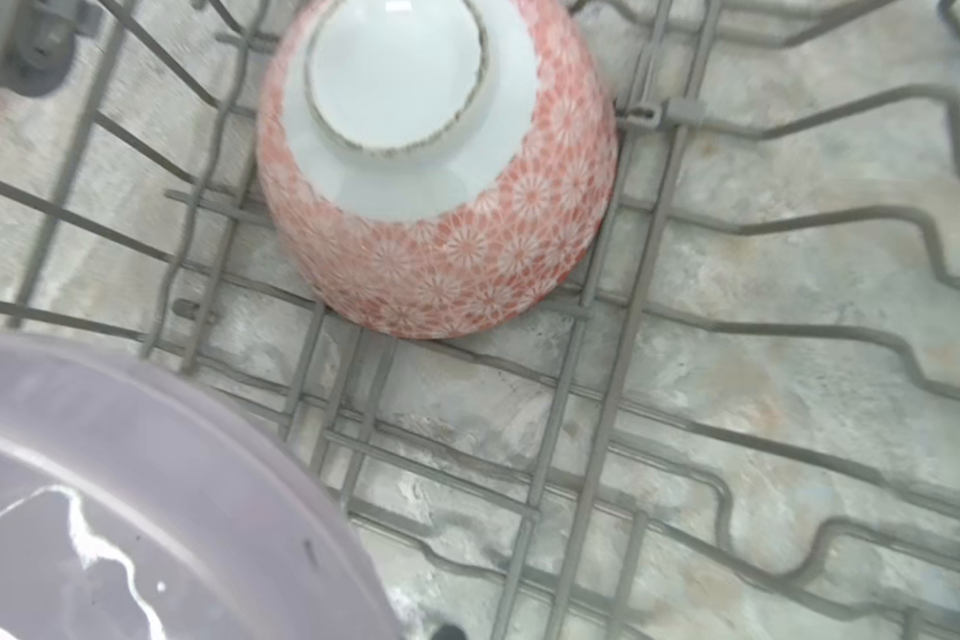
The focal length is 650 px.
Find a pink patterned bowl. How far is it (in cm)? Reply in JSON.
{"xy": [438, 118], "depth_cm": 15.9}
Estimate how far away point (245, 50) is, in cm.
24.8
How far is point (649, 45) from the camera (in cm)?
21.4
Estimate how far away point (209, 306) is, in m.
0.236
